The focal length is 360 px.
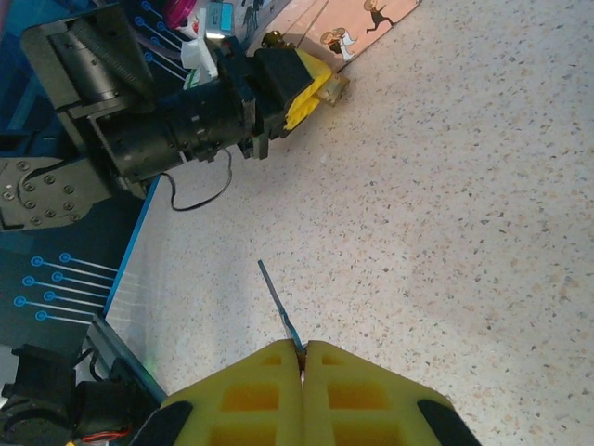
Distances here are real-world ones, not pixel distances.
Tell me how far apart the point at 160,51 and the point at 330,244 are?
67.2 centimetres

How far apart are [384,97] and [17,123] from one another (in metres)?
0.635

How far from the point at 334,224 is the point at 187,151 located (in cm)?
13.5

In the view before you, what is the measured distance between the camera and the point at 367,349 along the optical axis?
0.243 meters

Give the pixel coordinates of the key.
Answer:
[276,302]

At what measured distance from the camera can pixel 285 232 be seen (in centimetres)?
35.2

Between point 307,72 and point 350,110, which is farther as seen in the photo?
point 350,110

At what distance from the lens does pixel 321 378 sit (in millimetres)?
71

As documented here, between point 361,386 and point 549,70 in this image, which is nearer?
point 361,386

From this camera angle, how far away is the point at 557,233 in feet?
0.605

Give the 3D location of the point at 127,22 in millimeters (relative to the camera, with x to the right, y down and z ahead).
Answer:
(-113, -135, 238)

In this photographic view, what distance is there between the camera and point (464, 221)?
0.223 m

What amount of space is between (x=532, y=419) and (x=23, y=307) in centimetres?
75.9

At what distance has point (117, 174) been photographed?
0.917ft

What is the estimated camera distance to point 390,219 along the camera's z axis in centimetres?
26.5

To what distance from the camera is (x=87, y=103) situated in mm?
237

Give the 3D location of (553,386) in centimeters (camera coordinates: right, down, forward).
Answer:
(11.7, 7.4, 16.5)

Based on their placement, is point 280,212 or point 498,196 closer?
point 498,196
